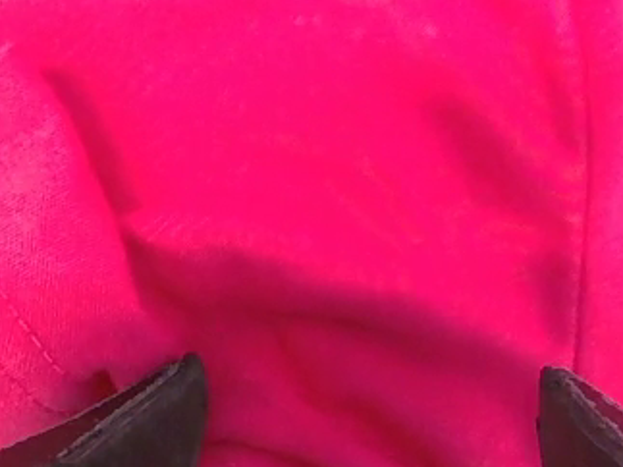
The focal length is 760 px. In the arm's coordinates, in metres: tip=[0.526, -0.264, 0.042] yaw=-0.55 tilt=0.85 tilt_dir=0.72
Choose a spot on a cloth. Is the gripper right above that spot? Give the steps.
Cloth: at (382, 116)
Going straight down, the gripper lands at: (368, 380)
Error right in the image ≈ 0.002 m
Error up in the image ≈ 0.052 m
Image right, in the arm's axes = (cos(yaw), sin(yaw)) = (cos(-0.55), sin(-0.55)) = (0.853, -0.523)
Image up, in the arm's axes = (-sin(yaw), cos(yaw)) = (0.523, 0.853)
Move = error right × image right + error up × image up = 0.002 × (0.853, -0.523) + 0.052 × (0.523, 0.853) = (0.029, 0.043) m
New position = tip + move = (0.526, -0.264) + (0.029, 0.043) = (0.555, -0.221) m
Length of the move = √(0.029² + 0.043²) = 0.052 m
Lined up (within 0.02 m)? 0.052 ≥ 0.02, so no
